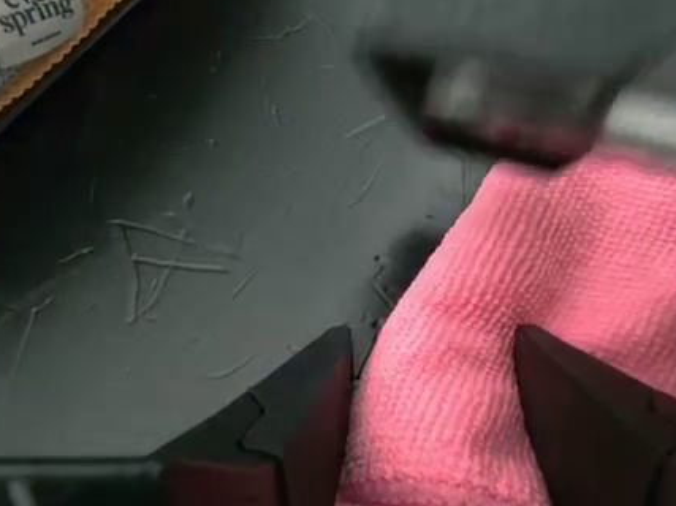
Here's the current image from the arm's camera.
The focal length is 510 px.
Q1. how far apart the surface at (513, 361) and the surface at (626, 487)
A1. 4.2 centimeters

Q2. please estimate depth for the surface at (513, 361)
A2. 10.3 centimeters

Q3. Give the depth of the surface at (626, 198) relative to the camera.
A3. 12.2 centimeters

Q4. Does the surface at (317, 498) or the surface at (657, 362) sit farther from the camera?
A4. The surface at (657, 362)

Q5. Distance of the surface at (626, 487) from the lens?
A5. 6.2 centimeters

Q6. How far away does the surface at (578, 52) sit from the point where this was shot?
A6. 8.4 centimeters

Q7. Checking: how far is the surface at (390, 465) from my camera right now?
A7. 9.5 centimeters

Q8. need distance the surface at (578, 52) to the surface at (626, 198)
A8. 5.4 centimeters

